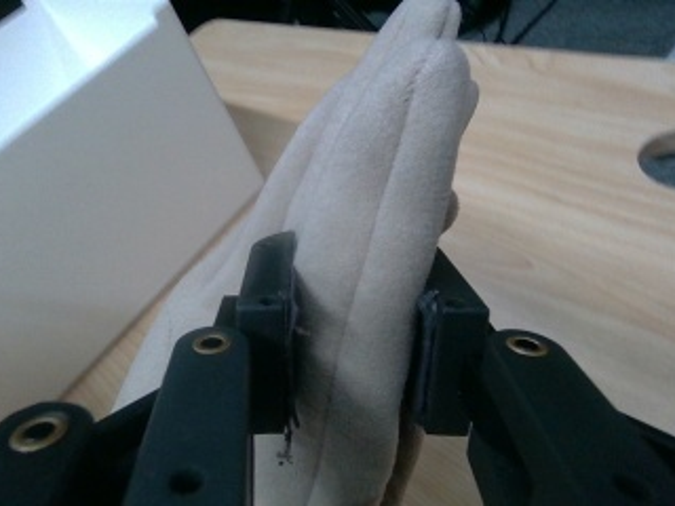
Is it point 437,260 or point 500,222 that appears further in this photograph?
point 500,222

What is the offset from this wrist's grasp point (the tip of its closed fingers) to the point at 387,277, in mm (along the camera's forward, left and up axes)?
(-32, -10, 2)

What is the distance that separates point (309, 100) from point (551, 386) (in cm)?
38.5

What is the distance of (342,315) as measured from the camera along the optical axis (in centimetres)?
8.3

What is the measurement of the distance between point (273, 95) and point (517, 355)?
0.407 metres

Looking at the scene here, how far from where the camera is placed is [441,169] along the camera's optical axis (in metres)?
0.081

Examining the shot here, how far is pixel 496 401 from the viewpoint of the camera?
0.220ft

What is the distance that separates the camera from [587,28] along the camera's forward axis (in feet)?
4.468

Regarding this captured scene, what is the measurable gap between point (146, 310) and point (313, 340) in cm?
26.0

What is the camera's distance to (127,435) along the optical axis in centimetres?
6.3

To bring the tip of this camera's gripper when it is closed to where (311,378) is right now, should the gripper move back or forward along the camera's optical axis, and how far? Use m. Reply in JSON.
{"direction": "back", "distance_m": 0.028}

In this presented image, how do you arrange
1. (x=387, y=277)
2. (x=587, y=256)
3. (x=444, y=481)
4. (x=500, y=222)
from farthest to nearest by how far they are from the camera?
(x=500, y=222) > (x=587, y=256) > (x=444, y=481) > (x=387, y=277)

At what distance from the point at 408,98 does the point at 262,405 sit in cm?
5.9

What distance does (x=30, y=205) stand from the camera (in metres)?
0.225

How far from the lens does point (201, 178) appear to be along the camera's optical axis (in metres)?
0.302

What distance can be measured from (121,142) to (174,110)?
0.038m

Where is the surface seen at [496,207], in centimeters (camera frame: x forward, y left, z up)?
(28.6, -9.5, 2.7)

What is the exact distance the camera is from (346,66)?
0.428 m

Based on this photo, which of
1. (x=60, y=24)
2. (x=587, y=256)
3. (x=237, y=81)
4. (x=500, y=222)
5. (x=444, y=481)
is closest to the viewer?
(x=444, y=481)

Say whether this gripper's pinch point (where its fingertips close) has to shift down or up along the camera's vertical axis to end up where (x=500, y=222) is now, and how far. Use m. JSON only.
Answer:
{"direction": "up", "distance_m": 0.024}

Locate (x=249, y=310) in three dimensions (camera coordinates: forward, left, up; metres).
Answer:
(0.074, 0.014, -0.009)

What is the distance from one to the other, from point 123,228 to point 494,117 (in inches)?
10.33

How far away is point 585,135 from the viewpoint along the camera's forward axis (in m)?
0.301

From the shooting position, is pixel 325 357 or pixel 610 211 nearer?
pixel 325 357

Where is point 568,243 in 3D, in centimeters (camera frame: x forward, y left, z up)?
(25.8, -12.4, 0.5)

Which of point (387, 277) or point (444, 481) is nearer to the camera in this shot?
point (387, 277)

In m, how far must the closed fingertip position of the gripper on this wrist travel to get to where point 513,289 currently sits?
0.166
